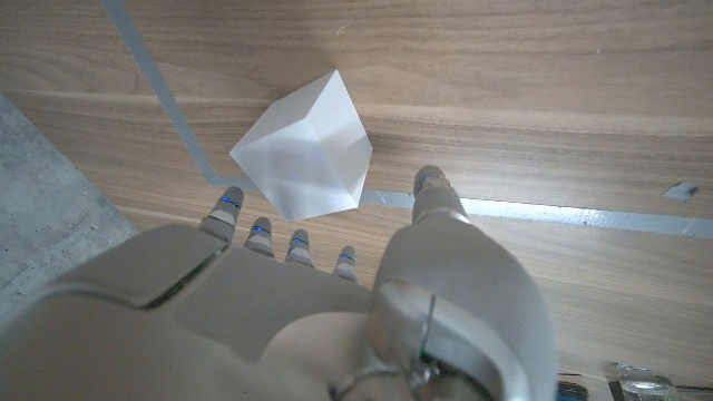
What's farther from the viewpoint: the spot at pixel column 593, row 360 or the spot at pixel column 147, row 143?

The spot at pixel column 593, row 360

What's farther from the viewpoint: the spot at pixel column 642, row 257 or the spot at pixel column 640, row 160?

The spot at pixel column 642, row 257

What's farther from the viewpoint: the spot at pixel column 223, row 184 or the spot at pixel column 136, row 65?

The spot at pixel column 223, row 184

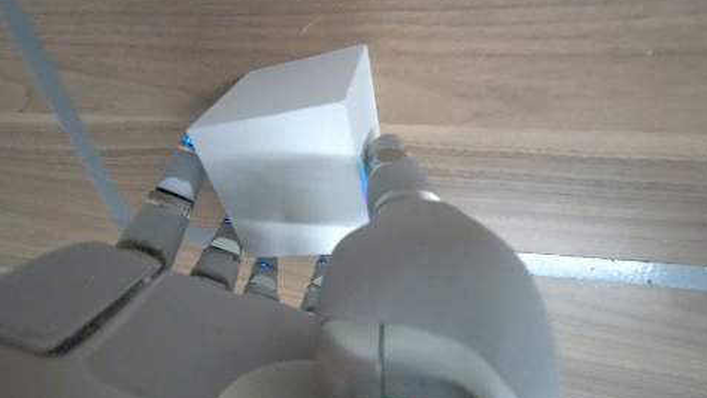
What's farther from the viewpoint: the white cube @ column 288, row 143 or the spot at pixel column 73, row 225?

The spot at pixel column 73, row 225

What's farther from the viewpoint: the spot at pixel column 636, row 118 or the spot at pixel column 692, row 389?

The spot at pixel column 692, row 389

